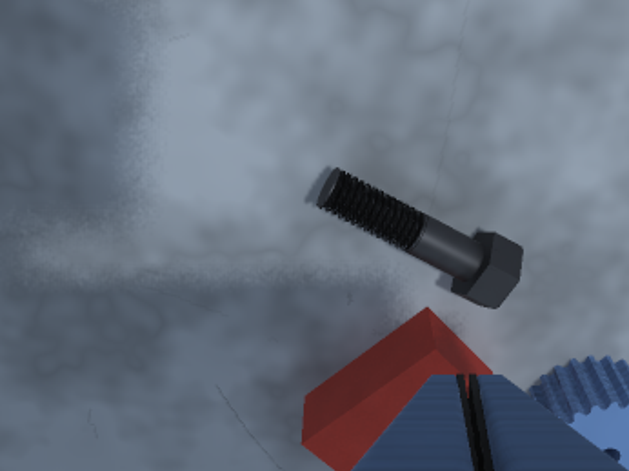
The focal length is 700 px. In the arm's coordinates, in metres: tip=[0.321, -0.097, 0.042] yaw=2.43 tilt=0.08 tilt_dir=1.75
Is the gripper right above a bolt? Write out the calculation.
Bolt: pixel (429, 239)
Where the gripper would land: (424, 241)
Gap right in the image: about 0.001 m
Gap up in the image: about 0.001 m
Image right, in the arm's axes = (cos(yaw), sin(yaw)) = (cos(2.43), sin(2.43)) = (-0.757, 0.653)
Image up, in the arm's axes = (-sin(yaw), cos(yaw)) = (-0.653, -0.757)
Move = gap right * image right + gap up * image up = 0.001 * (-0.757, 0.653) + 0.001 * (-0.653, -0.757) = (-0.001, 0.000) m
Target = tip + move = (0.321, -0.097) + (-0.001, 0.000) = (0.320, -0.097) m
Length of the move = sqrt((-0.001)^2 + 0.000^2) = 0.001 m
Lined up (within 0.02 m)? 0.001 < 0.02, so yes
